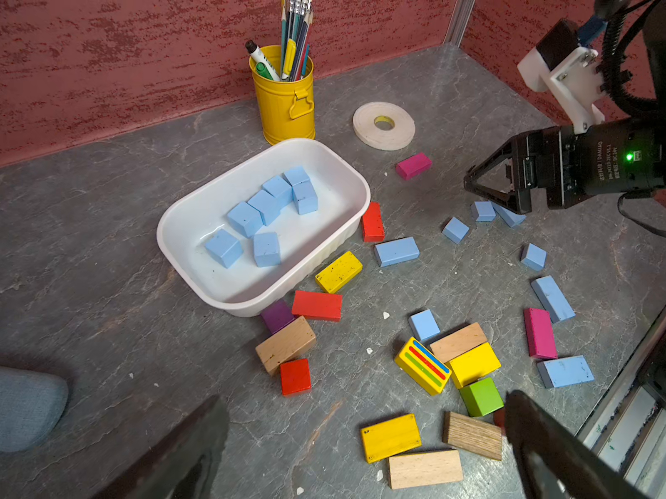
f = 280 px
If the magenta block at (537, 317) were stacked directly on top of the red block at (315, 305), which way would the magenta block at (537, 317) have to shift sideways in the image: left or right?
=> left
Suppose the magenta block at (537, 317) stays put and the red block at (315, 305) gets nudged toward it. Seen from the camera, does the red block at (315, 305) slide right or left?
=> right
